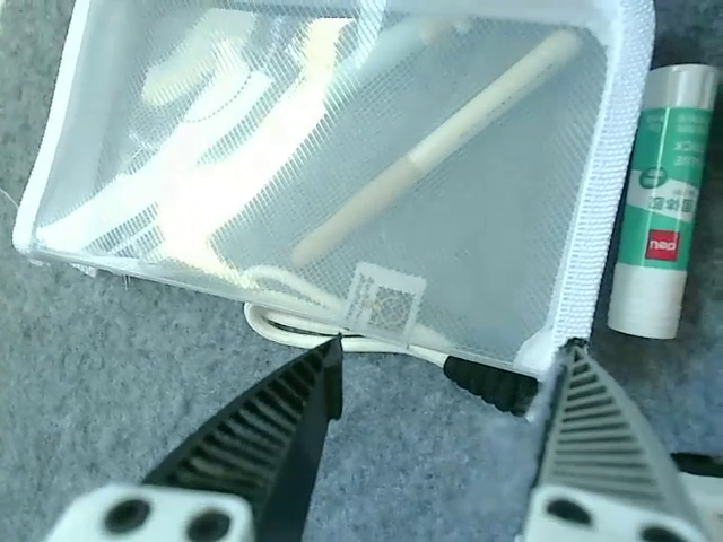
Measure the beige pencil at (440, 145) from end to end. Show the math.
True size ≈ 12.4 cm
Edge pixels: (295, 264), (577, 34)
Apparent size = sqrt((577 - 295)^2 + (264 - 34)^2) = 364 px
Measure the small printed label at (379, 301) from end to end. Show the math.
True size ≈ 2.6 cm
Edge pixels: (349, 293), (417, 312)
Apparent size = sqrt((417 - 349)^2 + (312 - 293)^2) = 71 px
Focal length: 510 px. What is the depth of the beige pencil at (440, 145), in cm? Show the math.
Depth = focal length * true size / apparent size = 510 * 12.4 / 364 = 17.4 cm
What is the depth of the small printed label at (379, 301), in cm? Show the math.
Depth = focal length * true size / apparent size = 510 * 2.6 / 71 = 18.7 cm
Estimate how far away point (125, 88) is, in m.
0.222
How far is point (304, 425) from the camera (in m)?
0.103
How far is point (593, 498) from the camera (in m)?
0.073
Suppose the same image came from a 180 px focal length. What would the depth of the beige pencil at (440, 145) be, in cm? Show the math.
Depth = focal length * true size / apparent size = 180 * 12.4 / 364 = 6.1 cm
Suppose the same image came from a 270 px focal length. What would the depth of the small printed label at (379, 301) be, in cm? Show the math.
Depth = focal length * true size / apparent size = 270 * 2.6 / 71 = 9.9 cm
